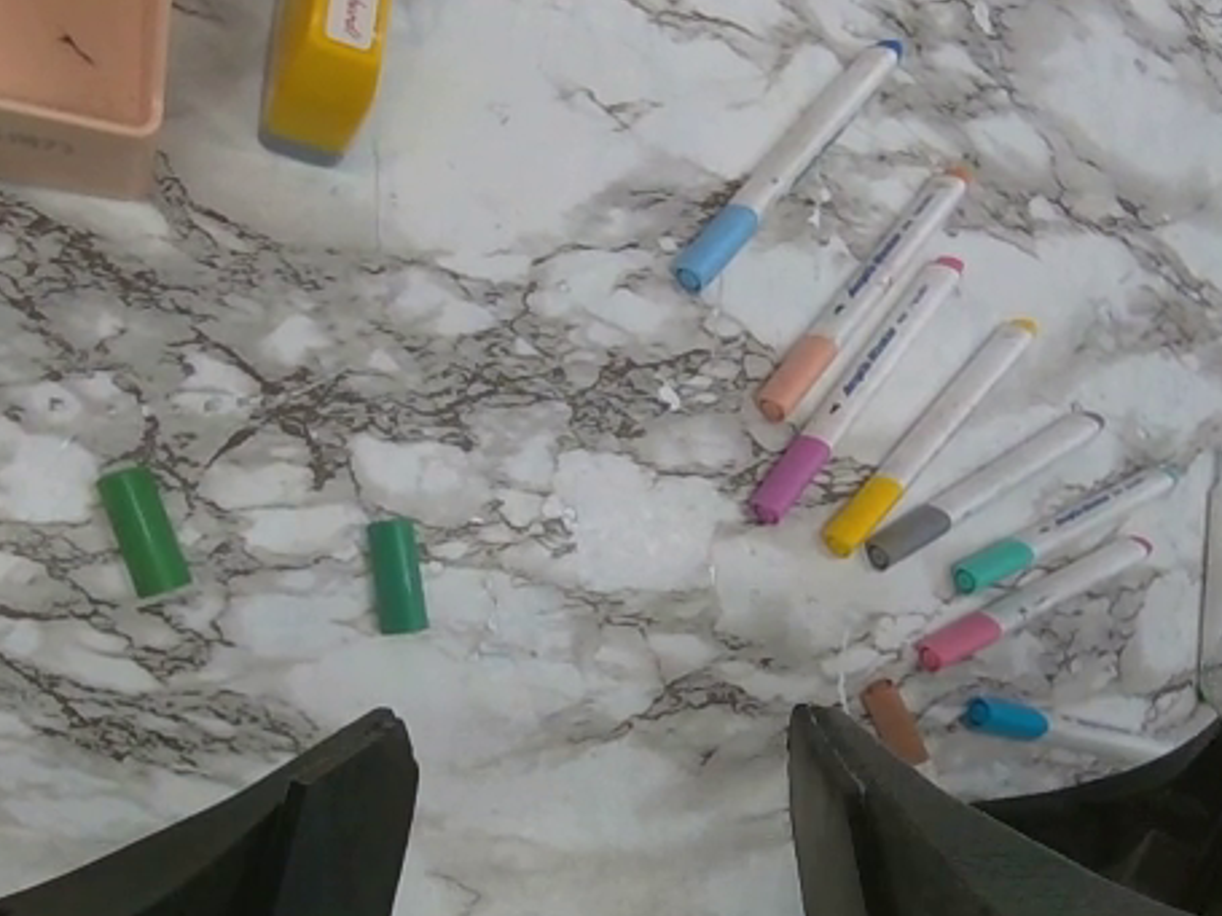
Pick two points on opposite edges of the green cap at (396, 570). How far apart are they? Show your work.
Physical span ≈ 3.0 cm
Endpoints: (389, 519), (405, 631)
Apparent span = √((405 − 389)² + (631 − 519)²) = 113 px
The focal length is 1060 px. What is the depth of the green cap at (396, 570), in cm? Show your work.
Distance = focal length × physical span ÷ apparent span = 1060 × 3.0 ÷ 113 = 28.1 cm
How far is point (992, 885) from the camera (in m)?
0.083
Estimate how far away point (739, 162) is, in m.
0.338
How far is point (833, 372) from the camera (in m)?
0.356
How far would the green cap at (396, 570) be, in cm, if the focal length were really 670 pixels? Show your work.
Distance = focal length × physical span ÷ apparent span = 670 × 3.0 ÷ 113 = 17.8 cm
